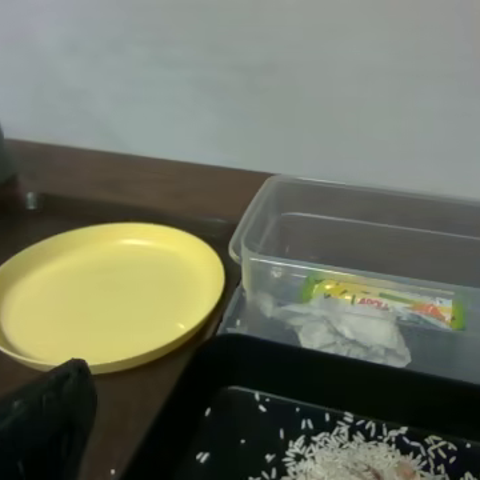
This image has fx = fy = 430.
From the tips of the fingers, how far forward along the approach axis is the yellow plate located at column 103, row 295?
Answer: 23.8 cm.
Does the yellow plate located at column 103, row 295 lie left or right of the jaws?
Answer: Left.
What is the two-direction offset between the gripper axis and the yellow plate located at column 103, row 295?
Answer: Left by 16.6 cm, down by 12.4 cm.
